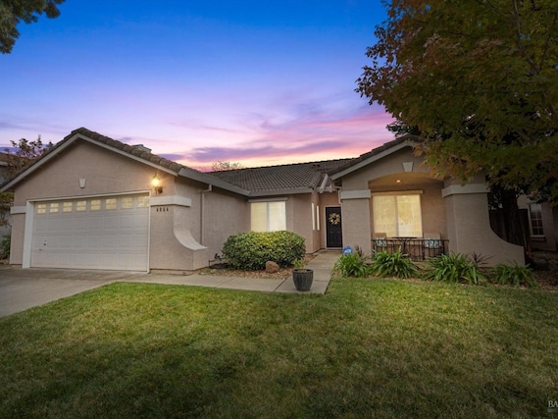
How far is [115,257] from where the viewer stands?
9.02 m

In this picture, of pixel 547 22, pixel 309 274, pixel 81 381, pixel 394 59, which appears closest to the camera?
pixel 81 381

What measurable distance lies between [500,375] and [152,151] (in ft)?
40.0

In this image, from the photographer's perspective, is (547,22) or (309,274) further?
(309,274)

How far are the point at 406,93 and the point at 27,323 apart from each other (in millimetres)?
7410

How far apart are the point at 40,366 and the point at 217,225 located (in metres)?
8.01

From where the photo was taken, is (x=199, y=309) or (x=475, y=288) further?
(x=475, y=288)

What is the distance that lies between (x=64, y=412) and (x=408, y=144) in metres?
9.66

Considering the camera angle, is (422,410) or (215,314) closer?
(422,410)

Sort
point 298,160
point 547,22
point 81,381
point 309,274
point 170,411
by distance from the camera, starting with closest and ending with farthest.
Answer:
point 170,411 → point 81,381 → point 547,22 → point 309,274 → point 298,160

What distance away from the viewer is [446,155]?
5112 millimetres

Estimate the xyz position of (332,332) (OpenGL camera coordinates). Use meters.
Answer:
(0.79, -1.82, -4.01)

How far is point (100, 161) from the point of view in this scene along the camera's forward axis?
30.6 ft

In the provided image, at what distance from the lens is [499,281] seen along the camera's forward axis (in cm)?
692

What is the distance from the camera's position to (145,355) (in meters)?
3.27

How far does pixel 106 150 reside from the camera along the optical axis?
9.22m

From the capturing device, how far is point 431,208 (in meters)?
11.3

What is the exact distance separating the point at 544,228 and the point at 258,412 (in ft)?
59.3

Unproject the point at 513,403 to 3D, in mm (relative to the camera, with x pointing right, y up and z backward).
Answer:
(2074, -1724, -2463)

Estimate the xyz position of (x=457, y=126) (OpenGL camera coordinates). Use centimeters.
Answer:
(314, 148, -486)

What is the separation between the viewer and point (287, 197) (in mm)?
13152

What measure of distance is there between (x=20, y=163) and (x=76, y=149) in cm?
753

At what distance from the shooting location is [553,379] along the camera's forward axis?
9.38 ft
